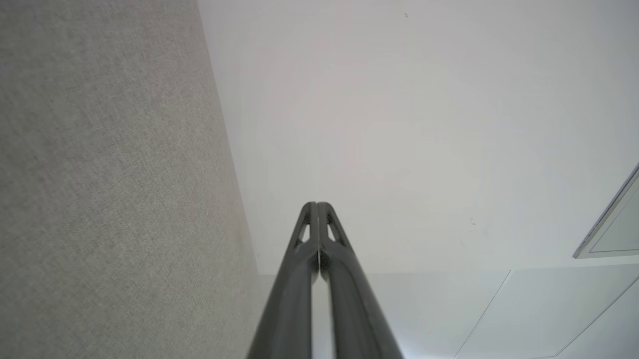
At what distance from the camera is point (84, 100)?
0.150m

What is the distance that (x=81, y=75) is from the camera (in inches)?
5.86

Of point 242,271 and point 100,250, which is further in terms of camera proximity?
point 242,271

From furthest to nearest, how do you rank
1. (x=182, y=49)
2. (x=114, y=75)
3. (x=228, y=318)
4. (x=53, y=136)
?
(x=228, y=318)
(x=182, y=49)
(x=114, y=75)
(x=53, y=136)

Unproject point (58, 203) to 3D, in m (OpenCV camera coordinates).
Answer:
(-0.146, 0.019, 0.133)

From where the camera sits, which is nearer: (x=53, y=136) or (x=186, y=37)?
(x=53, y=136)

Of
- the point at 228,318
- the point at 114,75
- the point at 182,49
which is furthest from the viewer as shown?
the point at 228,318

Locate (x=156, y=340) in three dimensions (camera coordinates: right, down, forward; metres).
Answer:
(-0.139, 0.147, 0.206)

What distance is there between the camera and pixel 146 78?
20.6 centimetres

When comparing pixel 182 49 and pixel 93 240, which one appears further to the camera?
pixel 182 49

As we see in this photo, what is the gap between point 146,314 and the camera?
0.196 metres

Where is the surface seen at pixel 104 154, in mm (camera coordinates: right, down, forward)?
(-144, -10, 163)

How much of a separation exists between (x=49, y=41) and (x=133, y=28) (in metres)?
0.076

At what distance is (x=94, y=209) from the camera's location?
155 millimetres

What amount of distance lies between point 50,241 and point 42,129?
0.061 m

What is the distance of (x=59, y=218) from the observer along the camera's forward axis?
0.134 metres

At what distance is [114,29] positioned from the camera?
6.86 inches

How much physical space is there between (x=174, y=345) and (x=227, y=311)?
0.131 meters

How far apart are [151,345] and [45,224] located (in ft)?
0.460

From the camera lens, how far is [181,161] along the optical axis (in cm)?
25.2

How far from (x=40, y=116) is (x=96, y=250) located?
8.6cm

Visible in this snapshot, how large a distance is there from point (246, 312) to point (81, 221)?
37.9cm

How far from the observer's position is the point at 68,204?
0.456ft
